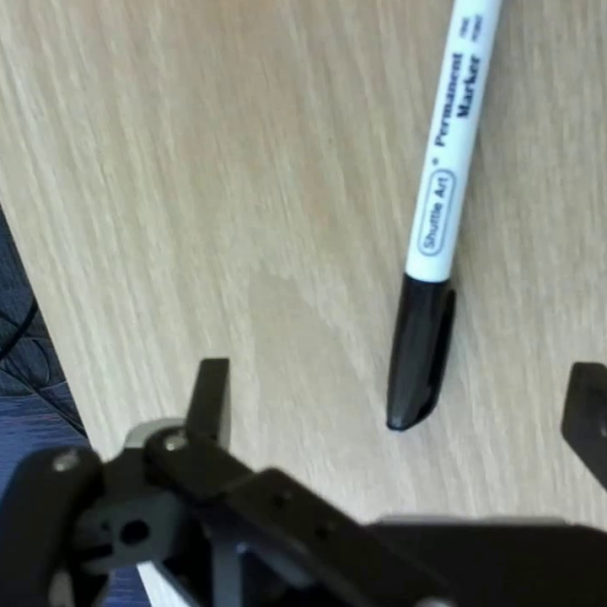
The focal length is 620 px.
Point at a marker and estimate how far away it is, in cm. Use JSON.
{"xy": [443, 195], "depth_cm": 16.9}
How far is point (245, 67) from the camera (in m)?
0.178
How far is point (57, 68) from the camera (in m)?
0.188
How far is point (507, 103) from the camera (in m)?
0.168
